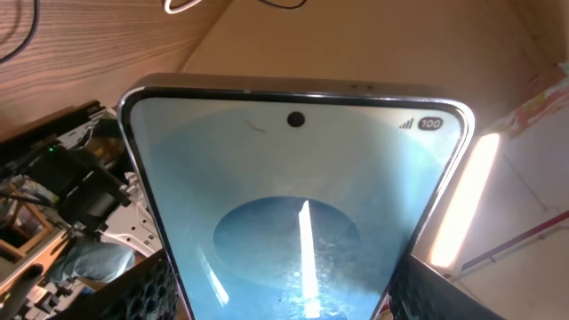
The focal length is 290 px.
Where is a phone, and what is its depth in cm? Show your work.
Location: (295, 168)
Edge pixels: (145, 195), (433, 206)
Apparent size = √((433 - 145)² + (206 - 195)²) = 288 px
Actual size ≈ 7.3 cm
Depth = focal length · actual size / apparent size = 290 · 7.3 / 288 = 7.4 cm
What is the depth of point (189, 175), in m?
0.070
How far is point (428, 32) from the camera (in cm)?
73.8
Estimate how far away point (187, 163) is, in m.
0.068
